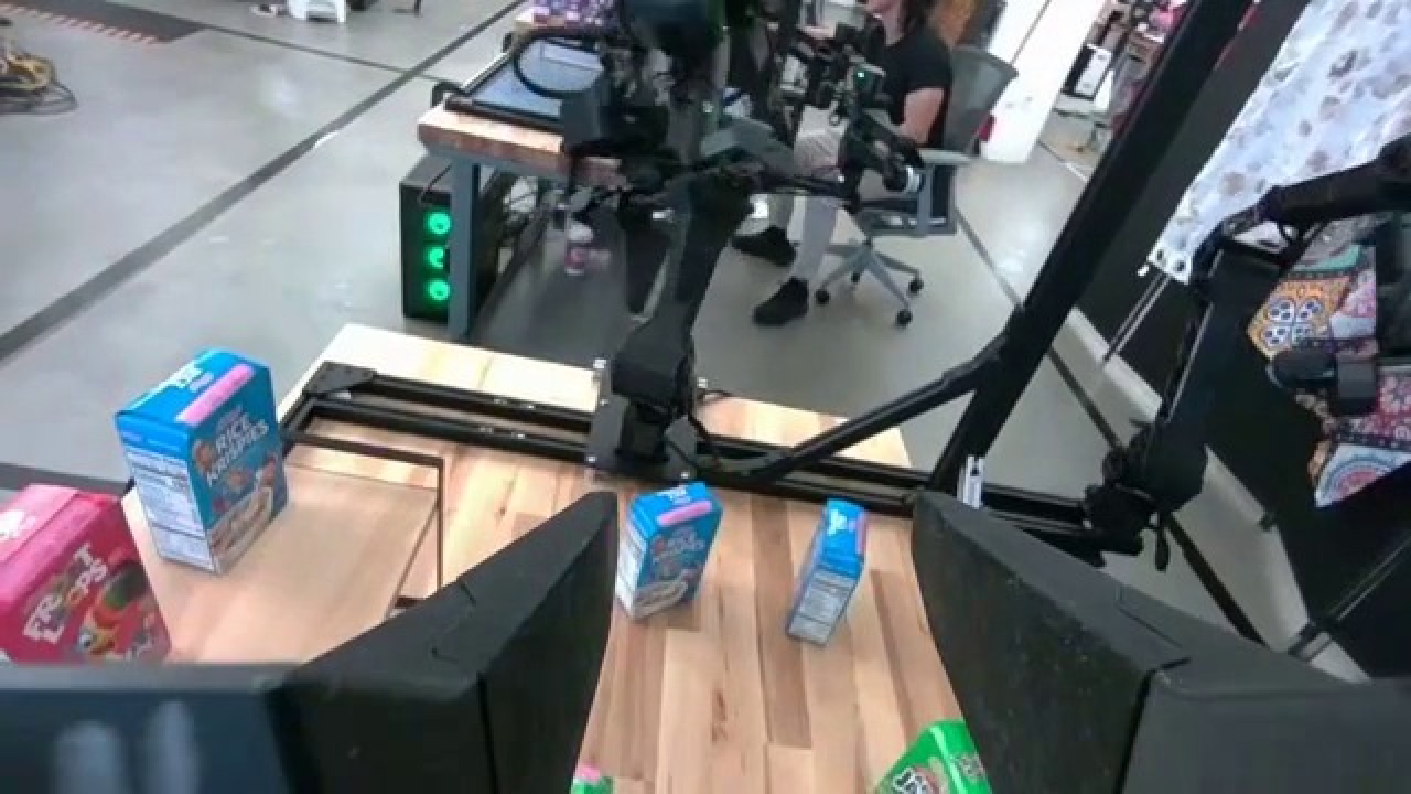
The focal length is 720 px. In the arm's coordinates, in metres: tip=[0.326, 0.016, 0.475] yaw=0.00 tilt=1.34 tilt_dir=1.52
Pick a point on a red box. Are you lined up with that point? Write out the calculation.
Red box: at (80, 616)
Where the gripper would land, going straight down: below the image
Offset right in the image ≈ -0.267 m
Offset up in the image ≈ 0.141 m
Image right, in the arm's axes = (cos(yaw), sin(yaw)) = (cos(0.00), sin(0.00)) = (1.000, 0.000)
Image up, in the arm's axes = (-sin(yaw), cos(yaw)) = (0.000, 1.000)
Move = offset right * image right + offset up * image up = -0.267 * (1.000, 0.000) + 0.141 * (0.000, 1.000) = (-0.267, 0.141) m
New position = tip + move = (0.326, 0.016) + (-0.267, 0.141) = (0.059, 0.157) m
Distance to move = sqrt((-0.267)^2 + 0.141^2) = 0.302 m
Lined up (within 0.02 m)? 0.302 >= 0.02, so no
